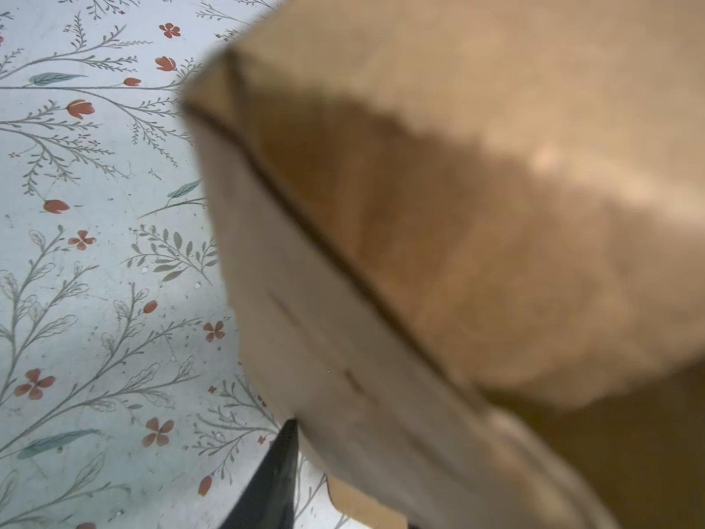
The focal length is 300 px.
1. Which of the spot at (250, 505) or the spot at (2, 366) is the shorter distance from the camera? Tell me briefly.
Closer: the spot at (250, 505)
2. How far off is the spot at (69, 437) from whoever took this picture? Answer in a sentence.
That's 0.143 metres.
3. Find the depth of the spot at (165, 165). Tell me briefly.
Somewhere near 0.211 metres.
